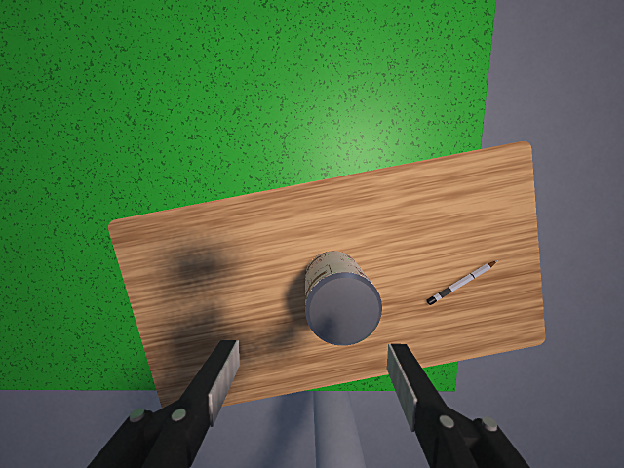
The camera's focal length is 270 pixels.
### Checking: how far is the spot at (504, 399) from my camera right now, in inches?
45.2 inches

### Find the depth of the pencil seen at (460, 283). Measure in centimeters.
36.6 centimeters

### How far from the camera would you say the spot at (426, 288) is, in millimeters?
374 millimeters

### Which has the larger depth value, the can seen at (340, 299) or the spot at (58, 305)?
the spot at (58, 305)

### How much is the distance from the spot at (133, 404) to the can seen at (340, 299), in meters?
1.290 meters

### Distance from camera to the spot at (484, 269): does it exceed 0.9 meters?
no

